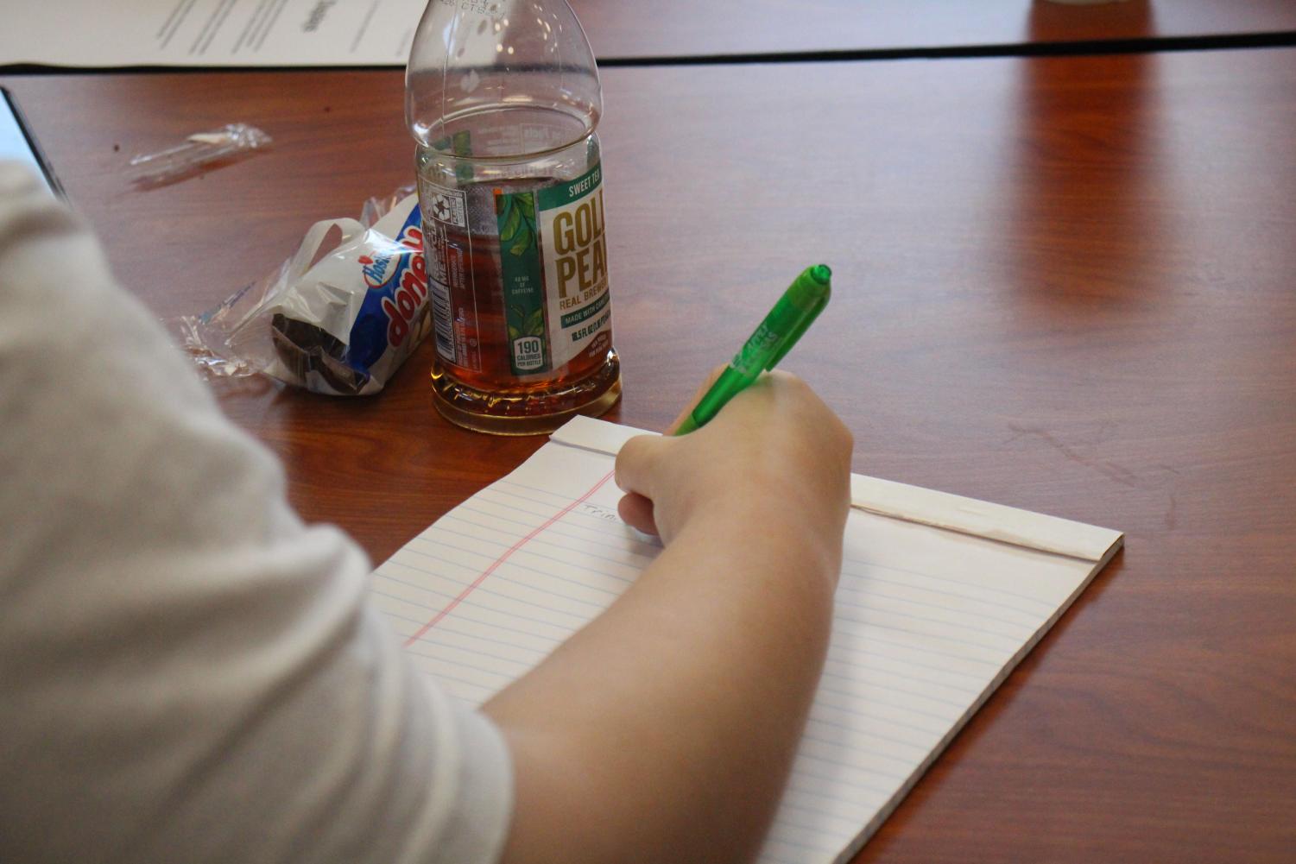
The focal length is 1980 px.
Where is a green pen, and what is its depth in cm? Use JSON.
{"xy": [766, 343], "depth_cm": 69.2}
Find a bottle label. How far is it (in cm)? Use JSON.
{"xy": [553, 271], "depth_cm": 73.6}
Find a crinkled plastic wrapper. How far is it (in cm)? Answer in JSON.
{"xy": [327, 307], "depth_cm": 77.7}
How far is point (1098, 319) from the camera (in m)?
0.812
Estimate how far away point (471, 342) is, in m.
0.751
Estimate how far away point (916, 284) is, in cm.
84.7
